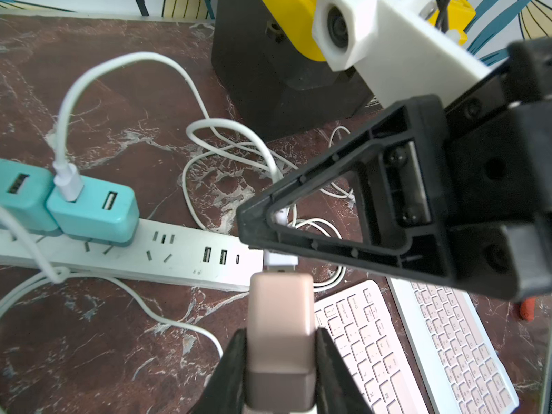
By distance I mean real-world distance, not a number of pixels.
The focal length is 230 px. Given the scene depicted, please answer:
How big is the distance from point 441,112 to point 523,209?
0.135 ft

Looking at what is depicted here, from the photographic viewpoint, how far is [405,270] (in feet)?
0.269

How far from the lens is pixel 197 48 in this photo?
0.335 meters

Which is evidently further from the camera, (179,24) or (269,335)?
(179,24)

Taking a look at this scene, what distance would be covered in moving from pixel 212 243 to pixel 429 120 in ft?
0.578

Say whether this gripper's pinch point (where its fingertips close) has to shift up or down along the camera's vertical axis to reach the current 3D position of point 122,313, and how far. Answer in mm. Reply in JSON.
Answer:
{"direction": "down", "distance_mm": 27}

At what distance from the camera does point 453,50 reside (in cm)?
8.9

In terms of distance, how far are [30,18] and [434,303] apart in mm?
577

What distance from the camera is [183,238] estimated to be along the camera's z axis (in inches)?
7.81

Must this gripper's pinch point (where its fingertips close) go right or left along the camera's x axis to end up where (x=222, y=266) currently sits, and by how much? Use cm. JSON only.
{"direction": "left", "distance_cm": 4.7}

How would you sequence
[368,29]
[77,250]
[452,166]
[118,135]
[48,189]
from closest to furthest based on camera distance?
[452,166] < [368,29] < [48,189] < [77,250] < [118,135]

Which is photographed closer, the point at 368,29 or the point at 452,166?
the point at 452,166

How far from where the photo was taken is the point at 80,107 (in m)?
0.235

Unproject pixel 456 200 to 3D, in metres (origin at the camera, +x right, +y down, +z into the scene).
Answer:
(0.065, -0.002, 0.082)

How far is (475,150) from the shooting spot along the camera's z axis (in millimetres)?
75

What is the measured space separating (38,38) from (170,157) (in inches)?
7.10

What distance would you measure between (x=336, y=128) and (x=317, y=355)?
36.5 cm

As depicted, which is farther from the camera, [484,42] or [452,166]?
[484,42]

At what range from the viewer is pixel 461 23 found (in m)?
0.320

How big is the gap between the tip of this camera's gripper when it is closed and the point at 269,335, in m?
0.013

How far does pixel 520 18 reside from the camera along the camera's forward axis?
42.3 cm

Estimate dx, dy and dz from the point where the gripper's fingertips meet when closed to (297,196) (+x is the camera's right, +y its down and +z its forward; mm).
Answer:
(7, -54, 2)

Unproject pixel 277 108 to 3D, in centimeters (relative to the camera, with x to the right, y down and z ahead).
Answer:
(0.2, -9.8, 24.6)

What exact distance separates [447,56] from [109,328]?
0.254 meters

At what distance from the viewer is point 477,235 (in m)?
0.069

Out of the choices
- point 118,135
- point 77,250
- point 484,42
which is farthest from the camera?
point 484,42

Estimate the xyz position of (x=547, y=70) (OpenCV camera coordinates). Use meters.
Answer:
(0.073, -0.035, 0.061)
